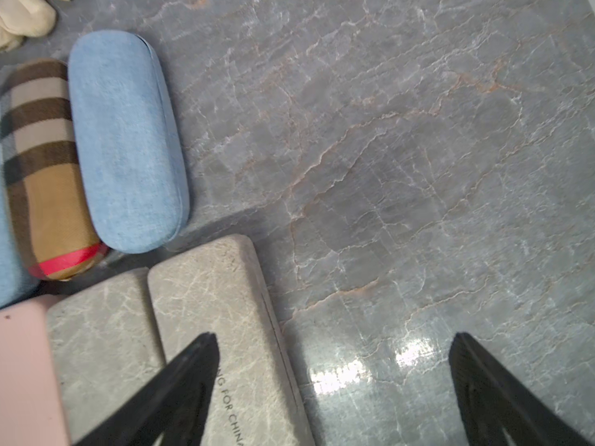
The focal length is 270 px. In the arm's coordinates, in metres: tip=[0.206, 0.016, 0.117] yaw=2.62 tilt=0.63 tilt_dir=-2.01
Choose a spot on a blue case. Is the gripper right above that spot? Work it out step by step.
Blue case: pixel (127, 140)
Spot straight below the gripper: (340, 295)
Offset right in the image: about -0.158 m
Offset up in the image: about 0.106 m
Image right, in the arm's axes = (cos(yaw), sin(yaw)) = (cos(2.62), sin(2.62)) = (-0.867, 0.498)
Image up, in the arm's axes = (-sin(yaw), cos(yaw)) = (-0.498, -0.867)
Move = offset right * image right + offset up * image up = -0.158 * (-0.867, 0.498) + 0.106 * (-0.498, -0.867) = (0.084, -0.171) m
New position = tip + move = (0.206, 0.016) + (0.084, -0.171) = (0.290, -0.155) m
Distance to move = sqrt(0.084^2 + (-0.171)^2) = 0.191 m
Lined up (within 0.02 m)? 0.191 >= 0.02, so no
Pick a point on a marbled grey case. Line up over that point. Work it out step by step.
Marbled grey case: pixel (226, 317)
Spot straight below the gripper: (340, 295)
Offset right in the image: about -0.073 m
Offset up in the image: about -0.008 m
Image right, in the arm's axes = (cos(yaw), sin(yaw)) = (cos(2.62), sin(2.62)) = (-0.867, 0.498)
Image up, in the arm's axes = (-sin(yaw), cos(yaw)) = (-0.498, -0.867)
Move = offset right * image right + offset up * image up = -0.073 * (-0.867, 0.498) + (-0.008) * (-0.498, -0.867) = (0.067, -0.029) m
New position = tip + move = (0.206, 0.016) + (0.067, -0.029) = (0.273, -0.013) m
Distance to move = sqrt(0.067^2 + (-0.029)^2) = 0.073 m
Lined up already (within 0.02 m)? 0.073 >= 0.02, so no
